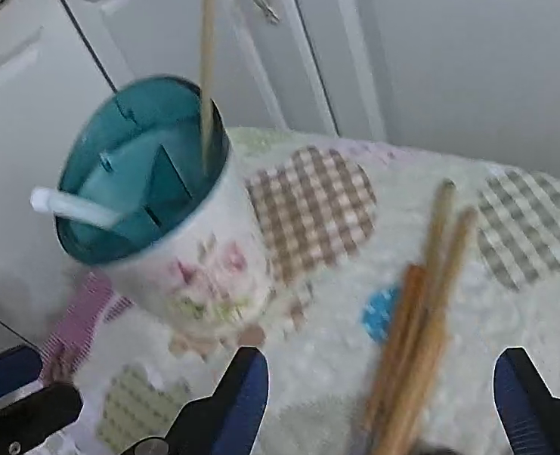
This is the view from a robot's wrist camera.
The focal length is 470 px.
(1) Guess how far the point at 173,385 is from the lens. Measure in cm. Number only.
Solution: 30.5
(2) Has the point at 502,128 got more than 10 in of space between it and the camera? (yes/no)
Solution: Yes
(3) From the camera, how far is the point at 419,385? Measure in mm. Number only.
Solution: 243
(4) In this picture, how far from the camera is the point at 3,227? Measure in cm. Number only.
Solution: 68.4
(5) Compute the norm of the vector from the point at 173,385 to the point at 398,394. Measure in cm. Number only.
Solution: 15.4
